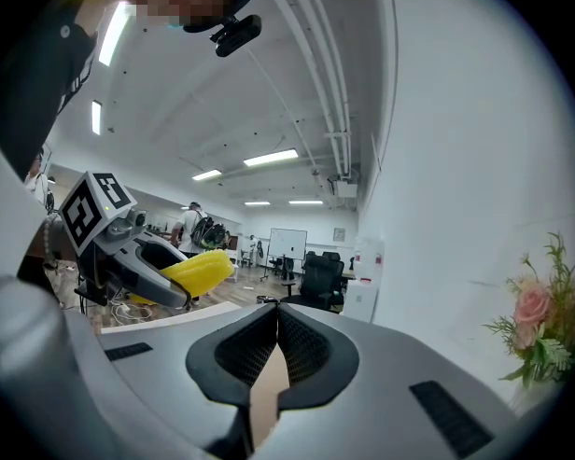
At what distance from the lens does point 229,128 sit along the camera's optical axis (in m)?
2.693

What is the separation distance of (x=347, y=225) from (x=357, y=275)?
389.6 centimetres

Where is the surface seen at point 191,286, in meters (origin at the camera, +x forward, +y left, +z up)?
(0.140, 0.114, -0.068)

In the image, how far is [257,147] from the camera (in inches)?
129.85

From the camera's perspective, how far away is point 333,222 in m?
5.043

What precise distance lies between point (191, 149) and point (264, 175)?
7.965 ft

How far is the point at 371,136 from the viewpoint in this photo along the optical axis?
62.55 inches

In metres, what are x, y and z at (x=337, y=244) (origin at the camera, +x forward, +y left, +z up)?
(4.947, -1.815, -0.537)

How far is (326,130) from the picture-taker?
2.495 m

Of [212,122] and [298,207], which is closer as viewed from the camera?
[212,122]

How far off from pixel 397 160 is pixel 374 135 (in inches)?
38.15

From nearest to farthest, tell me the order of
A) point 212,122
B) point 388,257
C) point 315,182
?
1. point 388,257
2. point 212,122
3. point 315,182

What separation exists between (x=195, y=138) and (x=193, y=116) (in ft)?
2.574

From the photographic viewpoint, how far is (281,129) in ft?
8.704

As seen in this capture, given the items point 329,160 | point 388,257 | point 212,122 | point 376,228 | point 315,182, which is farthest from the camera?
point 315,182

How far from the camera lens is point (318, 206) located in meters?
5.239

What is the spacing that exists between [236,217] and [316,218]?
3.242 m

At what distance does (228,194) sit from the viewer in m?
5.531

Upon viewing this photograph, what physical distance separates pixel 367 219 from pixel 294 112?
2.490 m

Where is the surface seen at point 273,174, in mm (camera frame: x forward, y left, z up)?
(4335, 456, 1804)

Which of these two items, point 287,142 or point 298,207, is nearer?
point 287,142

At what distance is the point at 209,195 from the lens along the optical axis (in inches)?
199.98

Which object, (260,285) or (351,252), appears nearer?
(260,285)
